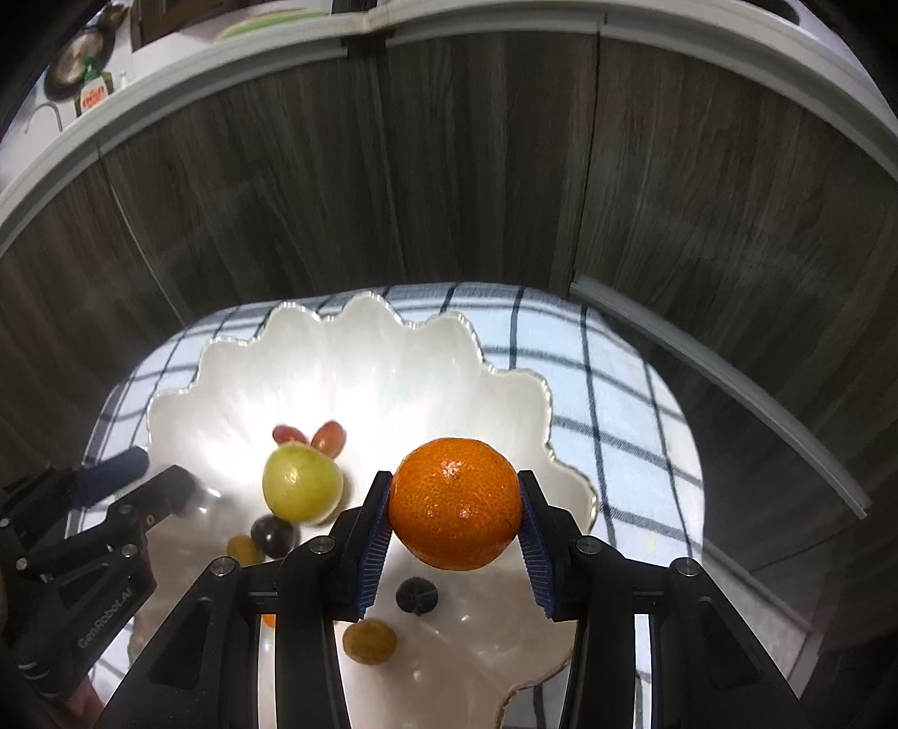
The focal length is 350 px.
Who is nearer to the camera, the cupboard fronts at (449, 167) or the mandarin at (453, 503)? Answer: mandarin
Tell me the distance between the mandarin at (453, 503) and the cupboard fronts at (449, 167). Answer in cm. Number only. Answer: 50.0
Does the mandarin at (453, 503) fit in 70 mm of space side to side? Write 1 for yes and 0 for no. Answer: 1
